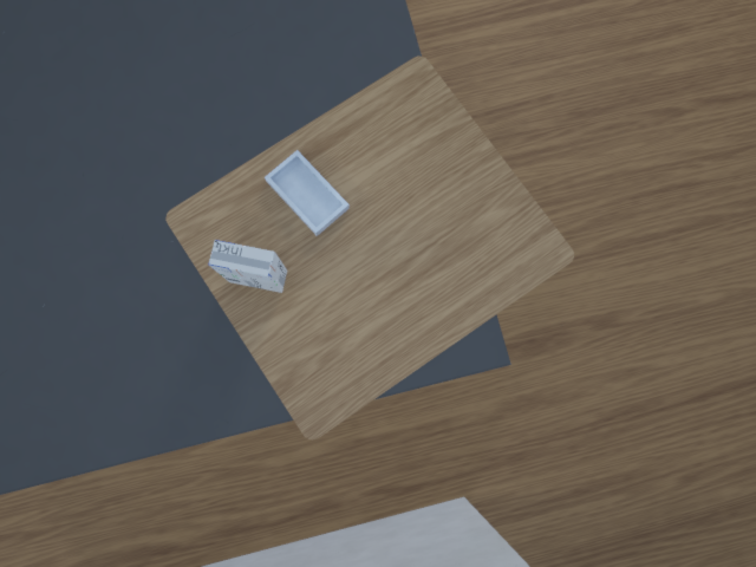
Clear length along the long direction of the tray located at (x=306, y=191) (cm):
7.6
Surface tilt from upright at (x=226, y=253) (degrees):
90
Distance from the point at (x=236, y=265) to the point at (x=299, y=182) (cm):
14.5
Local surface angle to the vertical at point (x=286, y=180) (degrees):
90
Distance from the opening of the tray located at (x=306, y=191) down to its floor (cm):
0.8
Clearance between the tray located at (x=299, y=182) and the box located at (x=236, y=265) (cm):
4.9
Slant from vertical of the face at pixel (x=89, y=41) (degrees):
90
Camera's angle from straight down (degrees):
11
